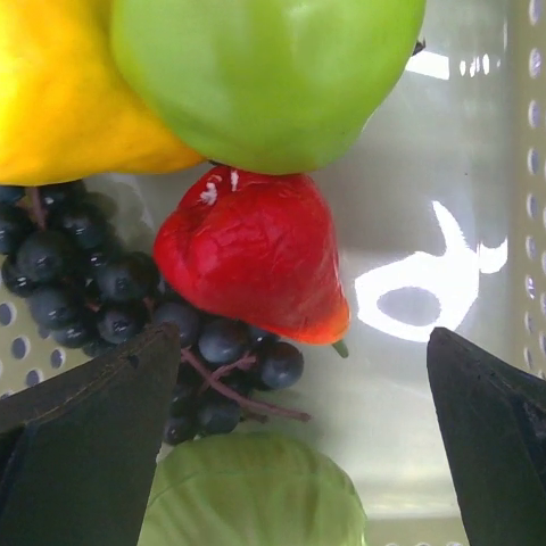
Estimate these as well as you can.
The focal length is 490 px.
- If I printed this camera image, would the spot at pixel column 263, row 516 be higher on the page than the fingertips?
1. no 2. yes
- 1. no
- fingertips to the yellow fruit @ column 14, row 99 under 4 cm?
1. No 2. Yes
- 1. No
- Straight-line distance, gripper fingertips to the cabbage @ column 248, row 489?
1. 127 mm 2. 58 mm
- 2. 58 mm
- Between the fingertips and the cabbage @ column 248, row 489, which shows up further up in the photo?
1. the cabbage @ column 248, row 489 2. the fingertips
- 2. the fingertips
